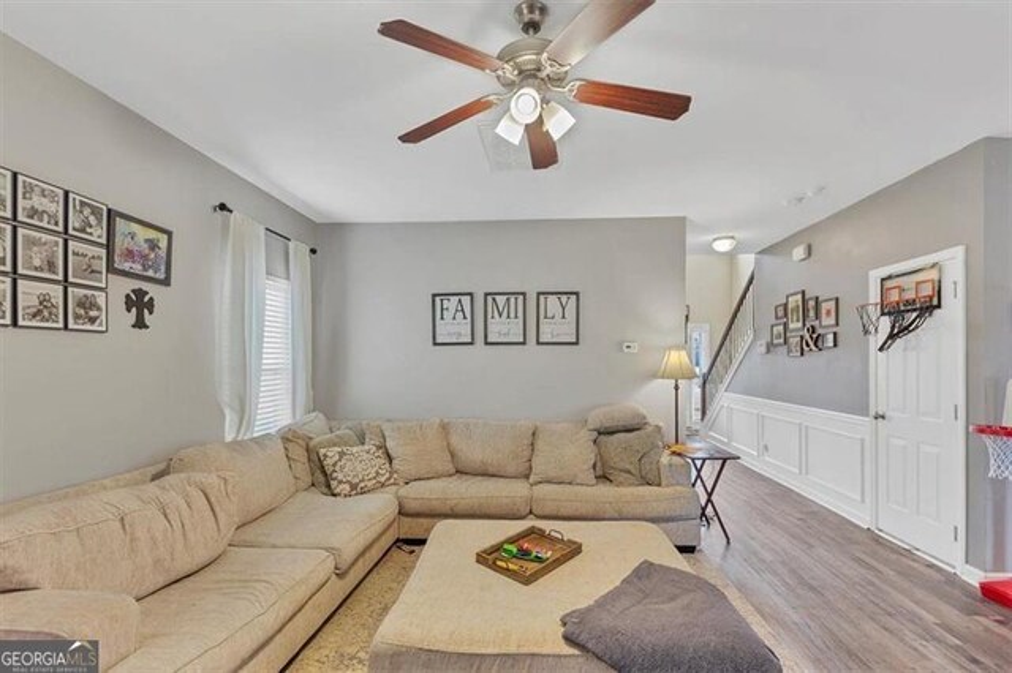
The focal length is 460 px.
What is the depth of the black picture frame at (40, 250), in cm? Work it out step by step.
Edges: (40, 231), (40, 278)
Physical size ≈ 20.0 cm
Apparent size = 278 − 231 = 47 px
Distance from the camera = focal length × physical size / apparent size = 460 × 20.0 / 47 = 195.7 cm
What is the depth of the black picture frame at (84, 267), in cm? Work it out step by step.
Edges: (85, 242), (85, 285)
Physical size ≈ 20.2 cm
Apparent size = 285 − 242 = 43 px
Distance from the camera = focal length × physical size / apparent size = 460 × 20.2 / 43 = 216.1 cm
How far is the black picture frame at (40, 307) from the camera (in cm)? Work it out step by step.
Edges: (40, 281), (40, 328)
Physical size ≈ 20.0 cm
Apparent size = 328 − 281 = 47 px
Distance from the camera = focal length × physical size / apparent size = 460 × 20.0 / 47 = 195.7 cm
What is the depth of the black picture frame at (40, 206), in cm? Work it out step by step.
Edges: (17, 173), (63, 232)
Physical size ≈ 31.4 cm
Apparent size = √((63 − 17)² + (232 − 173)²) = 75 px
Distance from the camera = focal length × physical size / apparent size = 460 × 31.4 / 75 = 192.6 cm
